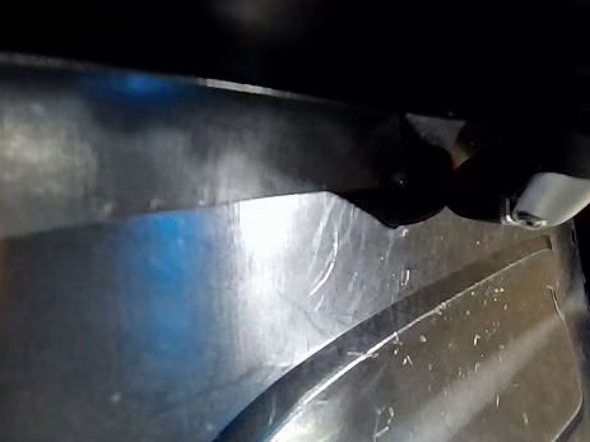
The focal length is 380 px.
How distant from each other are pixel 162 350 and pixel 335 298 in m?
0.04

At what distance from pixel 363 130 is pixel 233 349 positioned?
60 millimetres

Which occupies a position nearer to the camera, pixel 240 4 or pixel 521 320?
pixel 240 4

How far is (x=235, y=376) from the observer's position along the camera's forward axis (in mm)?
72

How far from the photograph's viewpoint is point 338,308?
87 millimetres

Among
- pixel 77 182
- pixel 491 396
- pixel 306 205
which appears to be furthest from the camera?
pixel 491 396

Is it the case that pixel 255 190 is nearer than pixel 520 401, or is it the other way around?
pixel 255 190

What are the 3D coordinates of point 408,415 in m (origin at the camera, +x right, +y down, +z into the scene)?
(0.029, 0.051, 0.093)

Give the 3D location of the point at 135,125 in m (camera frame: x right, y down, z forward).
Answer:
(-0.026, -0.015, 0.070)

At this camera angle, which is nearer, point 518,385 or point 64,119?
point 64,119

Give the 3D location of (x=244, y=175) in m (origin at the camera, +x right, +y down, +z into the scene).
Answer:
(-0.010, -0.009, 0.079)

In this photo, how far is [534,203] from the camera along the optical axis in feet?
0.26

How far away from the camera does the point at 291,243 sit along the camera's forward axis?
8.3 cm

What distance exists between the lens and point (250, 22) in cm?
7.0

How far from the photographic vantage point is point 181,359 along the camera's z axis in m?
0.07

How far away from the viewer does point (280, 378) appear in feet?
0.25

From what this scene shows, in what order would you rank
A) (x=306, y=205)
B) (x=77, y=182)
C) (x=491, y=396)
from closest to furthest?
(x=77, y=182)
(x=306, y=205)
(x=491, y=396)

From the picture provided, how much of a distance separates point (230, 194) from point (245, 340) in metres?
0.03

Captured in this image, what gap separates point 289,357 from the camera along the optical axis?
79mm

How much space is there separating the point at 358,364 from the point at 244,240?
4.0 cm

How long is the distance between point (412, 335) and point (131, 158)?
3.05 inches

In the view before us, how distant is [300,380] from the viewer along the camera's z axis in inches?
3.11

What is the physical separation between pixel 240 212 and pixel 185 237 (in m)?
0.01
